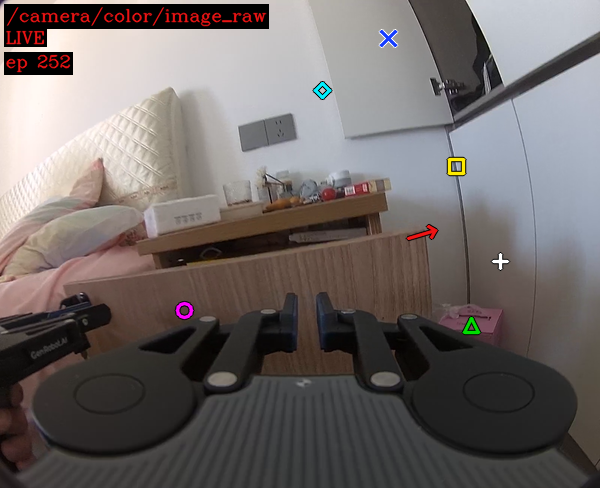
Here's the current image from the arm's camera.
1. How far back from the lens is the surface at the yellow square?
76.4 cm
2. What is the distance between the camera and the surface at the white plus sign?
58.4 cm
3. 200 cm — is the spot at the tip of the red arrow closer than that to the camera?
yes
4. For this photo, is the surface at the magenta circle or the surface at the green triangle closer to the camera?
the surface at the magenta circle
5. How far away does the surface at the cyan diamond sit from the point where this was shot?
79.2 cm
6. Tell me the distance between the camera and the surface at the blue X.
71.6 cm
